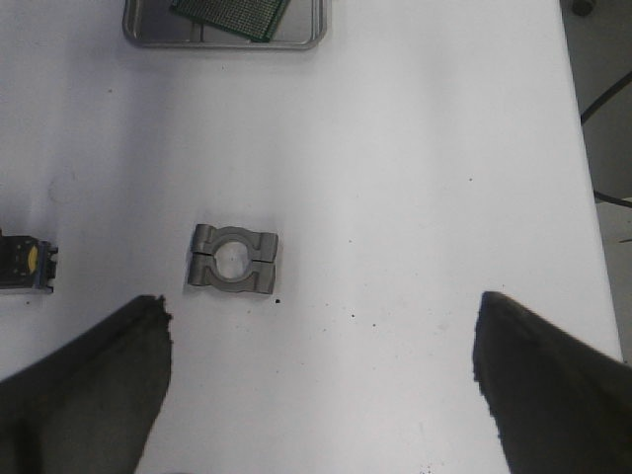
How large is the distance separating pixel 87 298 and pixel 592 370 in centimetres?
29.4

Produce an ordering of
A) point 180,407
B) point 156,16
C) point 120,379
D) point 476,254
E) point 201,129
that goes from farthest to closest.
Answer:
point 156,16, point 201,129, point 476,254, point 180,407, point 120,379

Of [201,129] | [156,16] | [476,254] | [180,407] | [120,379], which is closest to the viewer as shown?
[120,379]

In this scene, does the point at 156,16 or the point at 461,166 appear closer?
the point at 461,166

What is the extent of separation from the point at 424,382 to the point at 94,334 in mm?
243

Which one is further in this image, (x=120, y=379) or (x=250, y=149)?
(x=250, y=149)

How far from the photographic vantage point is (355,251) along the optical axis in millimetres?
313

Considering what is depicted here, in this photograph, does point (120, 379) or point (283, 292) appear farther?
point (283, 292)

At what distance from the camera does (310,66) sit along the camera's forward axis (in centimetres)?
35.0

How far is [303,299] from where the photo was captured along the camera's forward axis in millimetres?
304

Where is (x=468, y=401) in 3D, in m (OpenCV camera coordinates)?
(0.090, 0.110, 0.289)

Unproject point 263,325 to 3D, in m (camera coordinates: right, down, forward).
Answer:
(-0.033, 0.068, 0.299)

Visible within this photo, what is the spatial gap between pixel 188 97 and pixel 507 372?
11.84 inches

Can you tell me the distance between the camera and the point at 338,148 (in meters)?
0.33

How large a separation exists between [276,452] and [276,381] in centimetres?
3.8

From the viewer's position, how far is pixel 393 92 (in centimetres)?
34.6

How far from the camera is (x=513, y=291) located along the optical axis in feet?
1.01

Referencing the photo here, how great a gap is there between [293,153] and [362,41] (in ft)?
0.33

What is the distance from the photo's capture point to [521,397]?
0.09 metres

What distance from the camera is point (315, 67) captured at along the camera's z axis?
35.0cm

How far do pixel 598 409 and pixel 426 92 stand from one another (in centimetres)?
30.3

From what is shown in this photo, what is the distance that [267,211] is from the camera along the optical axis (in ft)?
1.05

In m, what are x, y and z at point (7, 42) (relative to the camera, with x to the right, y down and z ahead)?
(-0.223, -0.124, 0.352)
